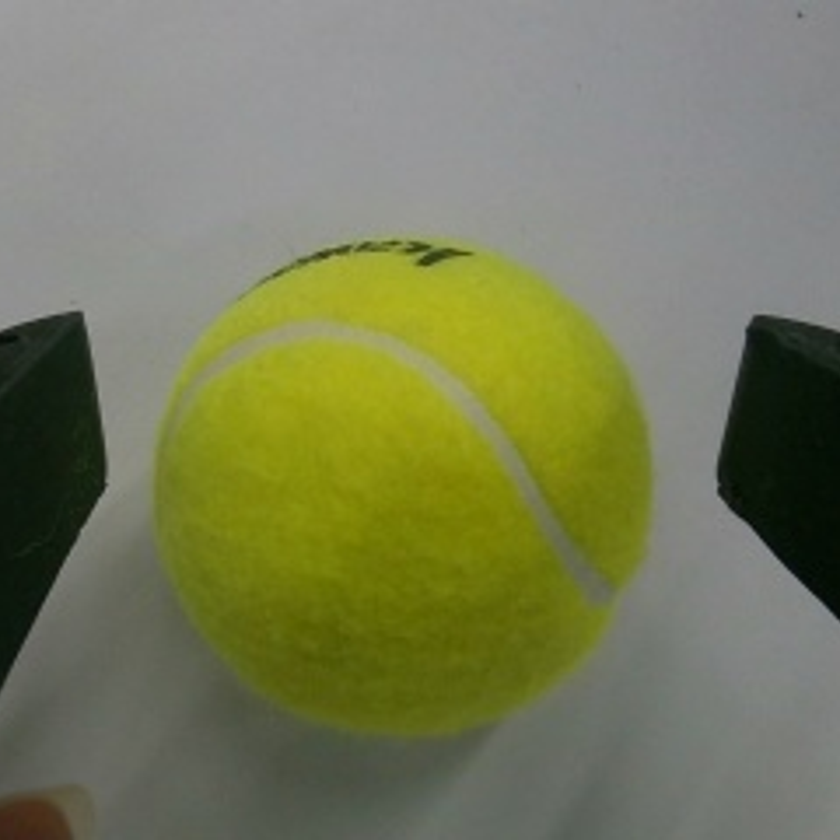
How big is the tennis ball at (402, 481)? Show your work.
Actual span ≈ 5.9 cm
Opposite edges: (402, 239), (402, 733)
Apparent span = 733 - 239 = 494 px
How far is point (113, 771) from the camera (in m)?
0.114
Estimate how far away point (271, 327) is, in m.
0.087
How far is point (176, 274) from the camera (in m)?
0.145
